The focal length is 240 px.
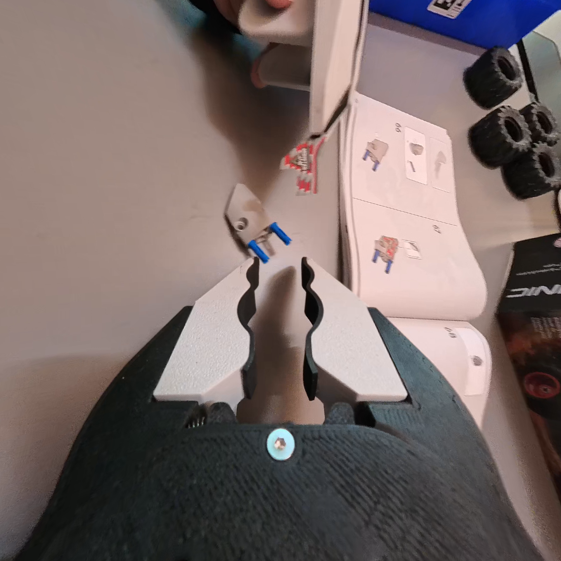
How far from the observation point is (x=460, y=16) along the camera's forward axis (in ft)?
0.817

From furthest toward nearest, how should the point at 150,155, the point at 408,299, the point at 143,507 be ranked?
the point at 408,299
the point at 150,155
the point at 143,507

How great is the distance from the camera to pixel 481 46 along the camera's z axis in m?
0.291

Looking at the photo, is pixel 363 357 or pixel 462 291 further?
pixel 462 291

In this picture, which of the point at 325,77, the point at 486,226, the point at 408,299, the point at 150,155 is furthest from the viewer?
the point at 486,226

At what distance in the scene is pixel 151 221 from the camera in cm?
14.0

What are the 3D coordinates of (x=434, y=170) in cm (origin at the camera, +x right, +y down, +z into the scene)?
(14.7, -10.6, 22.6)

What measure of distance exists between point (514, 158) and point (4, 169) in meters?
0.409

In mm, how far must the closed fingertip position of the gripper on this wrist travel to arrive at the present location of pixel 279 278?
15

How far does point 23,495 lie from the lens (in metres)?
0.104

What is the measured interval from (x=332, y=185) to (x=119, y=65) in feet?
0.524

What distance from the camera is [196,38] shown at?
0.552 ft

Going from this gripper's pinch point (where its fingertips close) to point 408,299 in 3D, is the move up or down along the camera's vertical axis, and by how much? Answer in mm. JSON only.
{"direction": "down", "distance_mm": 29}

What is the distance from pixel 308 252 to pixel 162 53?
0.544ft

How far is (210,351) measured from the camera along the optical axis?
2.93 inches

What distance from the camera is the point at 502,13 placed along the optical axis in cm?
25.2

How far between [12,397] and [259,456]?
134mm

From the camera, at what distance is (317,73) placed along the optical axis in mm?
103

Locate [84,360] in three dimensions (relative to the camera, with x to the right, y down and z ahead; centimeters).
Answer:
(-9.9, 4.0, 11.9)

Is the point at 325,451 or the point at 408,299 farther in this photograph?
the point at 408,299

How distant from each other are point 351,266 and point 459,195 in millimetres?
164

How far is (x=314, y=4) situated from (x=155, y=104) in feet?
0.351

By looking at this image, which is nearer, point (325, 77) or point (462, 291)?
point (325, 77)

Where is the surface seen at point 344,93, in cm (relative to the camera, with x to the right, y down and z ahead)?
(3.0, -8.8, 11.1)

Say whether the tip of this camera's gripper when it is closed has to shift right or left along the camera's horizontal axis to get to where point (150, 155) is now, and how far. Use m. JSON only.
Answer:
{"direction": "left", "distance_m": 0.080}

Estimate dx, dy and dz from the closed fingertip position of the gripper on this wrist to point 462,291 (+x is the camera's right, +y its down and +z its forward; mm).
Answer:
(146, 23, 36)

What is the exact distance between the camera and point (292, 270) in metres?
0.164
